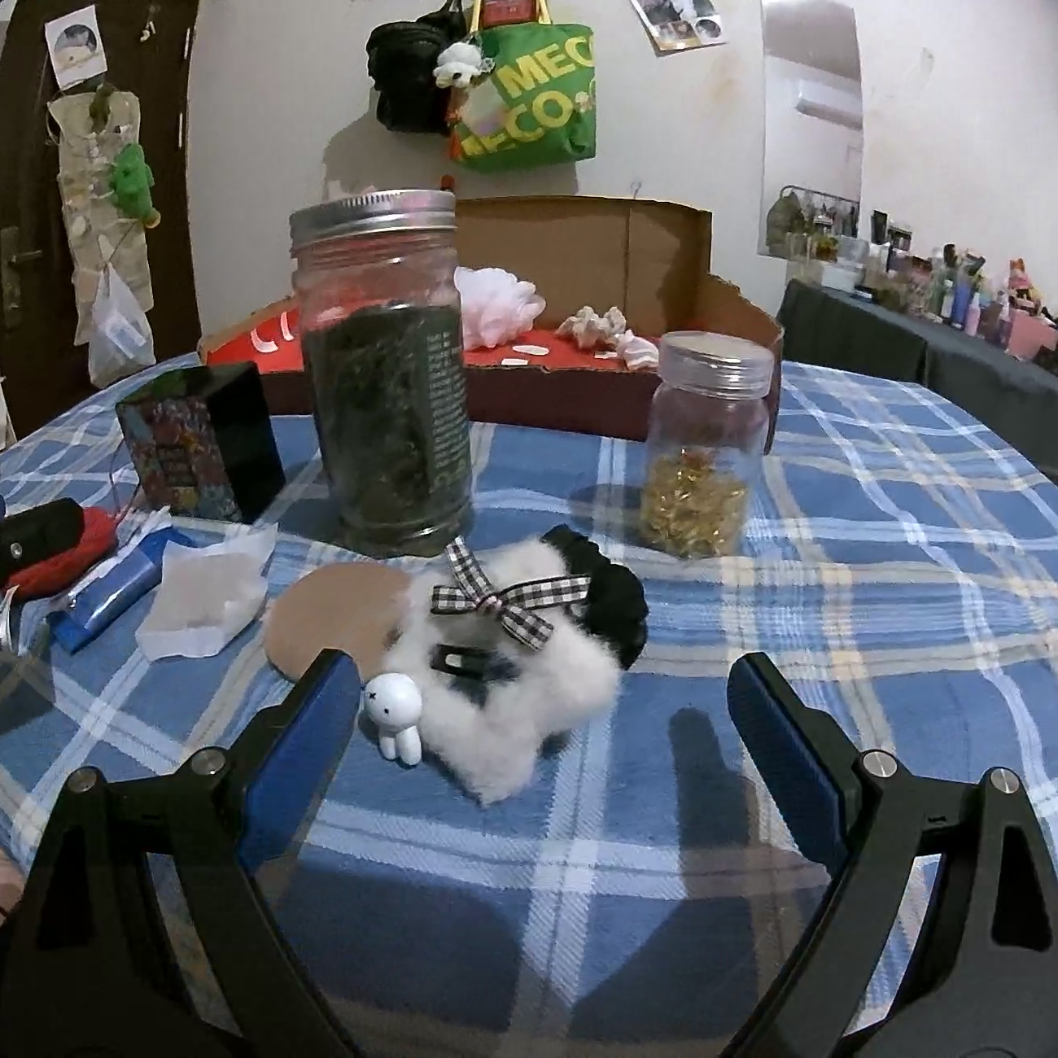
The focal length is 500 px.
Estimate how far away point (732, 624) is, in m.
0.152
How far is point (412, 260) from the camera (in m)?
0.133
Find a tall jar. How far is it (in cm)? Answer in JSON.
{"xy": [374, 259], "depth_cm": 12.6}
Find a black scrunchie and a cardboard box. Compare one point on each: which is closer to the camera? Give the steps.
Black scrunchie: pixel (614, 615), depth ≈ 11.8 cm
Cardboard box: pixel (632, 255), depth ≈ 42.8 cm
Comparison: 11.8 < 42.8
Closer to the camera: black scrunchie
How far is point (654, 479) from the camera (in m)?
0.181
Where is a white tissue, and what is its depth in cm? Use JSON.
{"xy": [212, 589], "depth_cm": 15.1}
